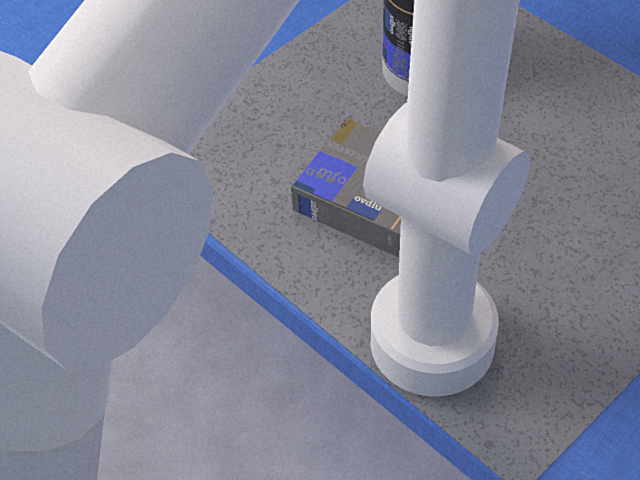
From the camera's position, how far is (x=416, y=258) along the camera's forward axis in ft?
1.998

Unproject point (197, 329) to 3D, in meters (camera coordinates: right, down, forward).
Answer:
(-0.160, 0.117, 1.467)

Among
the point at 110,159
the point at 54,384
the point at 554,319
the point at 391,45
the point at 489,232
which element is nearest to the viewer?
the point at 110,159

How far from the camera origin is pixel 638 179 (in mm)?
788

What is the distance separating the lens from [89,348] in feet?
0.895

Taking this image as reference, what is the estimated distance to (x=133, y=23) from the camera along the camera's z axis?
276mm

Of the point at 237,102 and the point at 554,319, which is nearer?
the point at 554,319

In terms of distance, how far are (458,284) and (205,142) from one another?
0.901 ft

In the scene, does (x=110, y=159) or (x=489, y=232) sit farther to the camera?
(x=489, y=232)

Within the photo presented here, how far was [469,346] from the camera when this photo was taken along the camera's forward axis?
668mm

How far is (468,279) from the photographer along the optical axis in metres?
0.624

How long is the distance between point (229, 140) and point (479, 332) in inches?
10.05

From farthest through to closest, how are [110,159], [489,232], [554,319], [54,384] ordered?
[554,319] > [489,232] > [54,384] > [110,159]

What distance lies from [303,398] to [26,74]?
1147mm

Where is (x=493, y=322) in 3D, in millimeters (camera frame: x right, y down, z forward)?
(105, 50, 679)

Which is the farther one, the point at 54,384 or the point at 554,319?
the point at 554,319

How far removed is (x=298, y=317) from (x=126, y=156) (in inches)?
18.95

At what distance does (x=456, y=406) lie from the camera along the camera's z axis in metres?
0.683

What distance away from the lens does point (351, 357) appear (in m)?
0.709

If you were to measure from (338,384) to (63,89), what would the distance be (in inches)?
45.79

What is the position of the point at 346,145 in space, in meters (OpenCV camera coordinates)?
(0.018, -0.066, 0.780)

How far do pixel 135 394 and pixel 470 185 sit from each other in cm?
94.3

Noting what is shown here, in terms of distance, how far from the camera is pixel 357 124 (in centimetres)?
79.2
